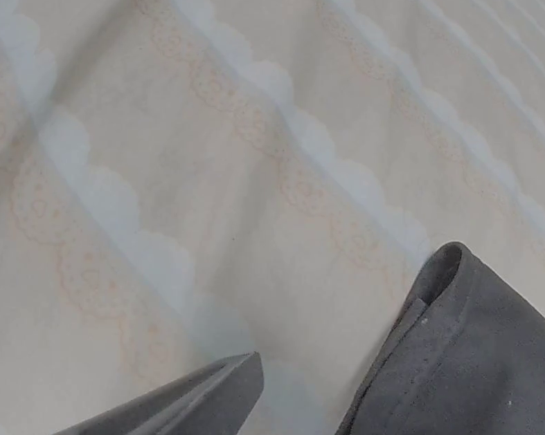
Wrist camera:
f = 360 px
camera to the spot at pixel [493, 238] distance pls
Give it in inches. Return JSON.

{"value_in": 5.9}

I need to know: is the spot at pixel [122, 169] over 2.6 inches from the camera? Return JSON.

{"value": true}

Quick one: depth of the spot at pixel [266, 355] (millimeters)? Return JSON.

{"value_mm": 115}

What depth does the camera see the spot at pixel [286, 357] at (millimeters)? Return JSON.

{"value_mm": 116}

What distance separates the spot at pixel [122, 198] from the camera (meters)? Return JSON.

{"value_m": 0.123}

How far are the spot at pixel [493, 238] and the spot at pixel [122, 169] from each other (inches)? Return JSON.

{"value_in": 6.3}

